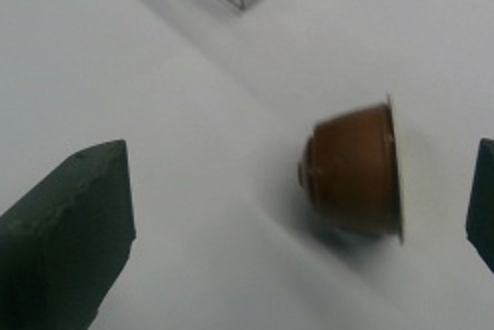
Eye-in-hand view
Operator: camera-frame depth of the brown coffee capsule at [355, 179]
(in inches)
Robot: 6 in
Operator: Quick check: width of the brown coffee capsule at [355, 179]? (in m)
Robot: 0.03 m
